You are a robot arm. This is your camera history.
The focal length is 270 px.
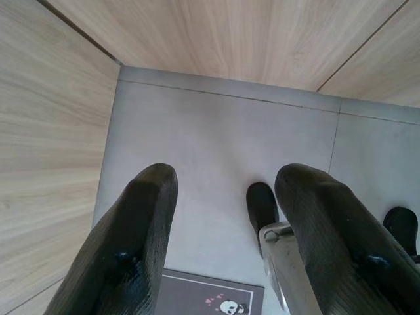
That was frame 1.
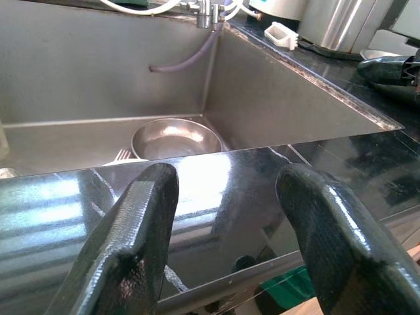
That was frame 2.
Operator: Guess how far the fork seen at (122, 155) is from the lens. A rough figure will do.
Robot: The depth of the fork seen at (122, 155) is 19 inches.
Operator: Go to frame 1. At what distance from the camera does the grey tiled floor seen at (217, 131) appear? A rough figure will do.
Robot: The scene depth at the grey tiled floor seen at (217, 131) is 27 inches.
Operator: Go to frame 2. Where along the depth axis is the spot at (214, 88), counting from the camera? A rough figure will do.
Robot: The spot at (214, 88) lies at roughly 23 inches from the camera.
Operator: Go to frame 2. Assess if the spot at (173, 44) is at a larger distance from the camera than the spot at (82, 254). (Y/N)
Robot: Y
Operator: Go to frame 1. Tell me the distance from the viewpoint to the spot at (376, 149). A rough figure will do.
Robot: The spot at (376, 149) has a depth from the camera of 25 inches.
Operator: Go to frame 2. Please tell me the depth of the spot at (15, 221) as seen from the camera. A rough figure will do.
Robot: Along the camera's viewing axis, the spot at (15, 221) is 4 inches out.
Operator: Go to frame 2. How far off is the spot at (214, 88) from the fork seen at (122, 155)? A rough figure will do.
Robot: From the fork seen at (122, 155) to the spot at (214, 88) it is 10 inches.
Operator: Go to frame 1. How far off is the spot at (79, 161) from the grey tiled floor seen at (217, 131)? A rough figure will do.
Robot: Going straight from the grey tiled floor seen at (217, 131) to the spot at (79, 161) covers 13 inches.
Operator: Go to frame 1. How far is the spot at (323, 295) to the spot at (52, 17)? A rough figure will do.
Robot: The vector from the spot at (323, 295) to the spot at (52, 17) has a length of 21 inches.
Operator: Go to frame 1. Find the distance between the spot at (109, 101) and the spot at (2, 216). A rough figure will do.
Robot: The distance of the spot at (109, 101) from the spot at (2, 216) is about 13 inches.
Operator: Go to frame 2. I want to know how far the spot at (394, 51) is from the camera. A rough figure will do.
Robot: The scene depth at the spot at (394, 51) is 17 inches.
